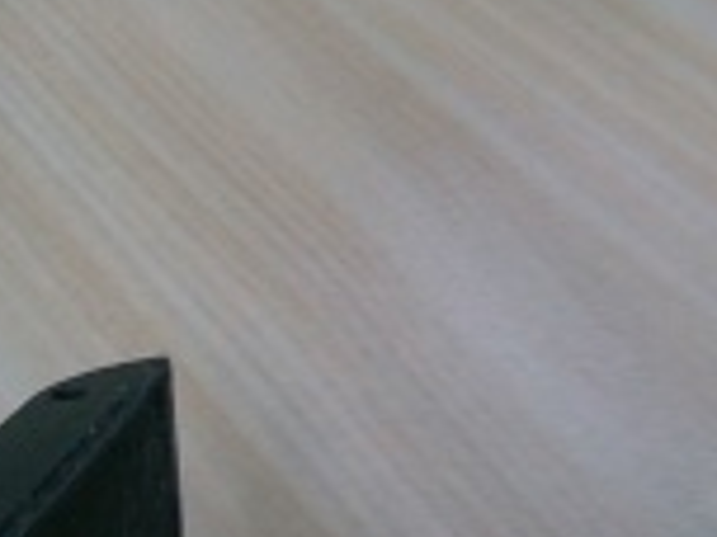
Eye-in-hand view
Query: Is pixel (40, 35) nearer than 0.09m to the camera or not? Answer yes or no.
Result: no
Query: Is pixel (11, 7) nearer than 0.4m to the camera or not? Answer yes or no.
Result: yes
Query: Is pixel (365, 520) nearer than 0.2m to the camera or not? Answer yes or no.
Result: yes
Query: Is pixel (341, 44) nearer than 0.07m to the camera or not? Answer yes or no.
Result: no
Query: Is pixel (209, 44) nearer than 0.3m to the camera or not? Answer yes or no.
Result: yes
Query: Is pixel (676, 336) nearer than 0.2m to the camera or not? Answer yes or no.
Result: yes
